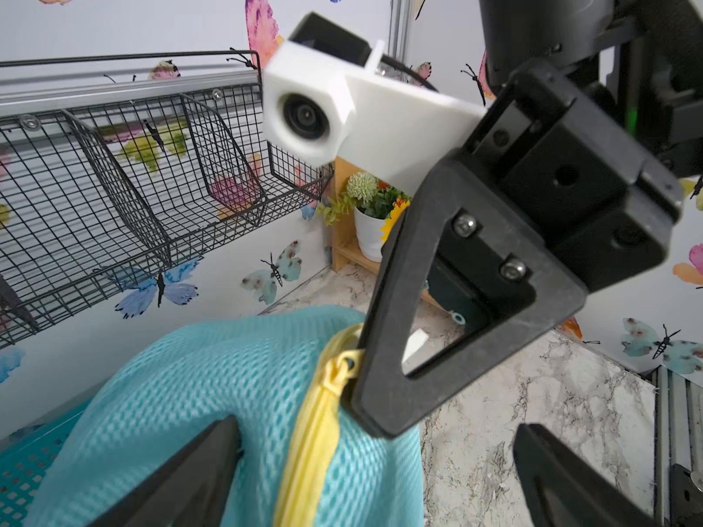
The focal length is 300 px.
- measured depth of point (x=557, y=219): 8.8 cm
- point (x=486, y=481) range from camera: 41.6 cm
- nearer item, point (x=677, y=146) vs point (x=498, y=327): Point (x=498, y=327)
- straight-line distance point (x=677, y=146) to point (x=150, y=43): 48.7 cm
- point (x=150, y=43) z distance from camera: 36.9 cm
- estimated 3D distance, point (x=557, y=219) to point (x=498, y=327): 3.7 cm
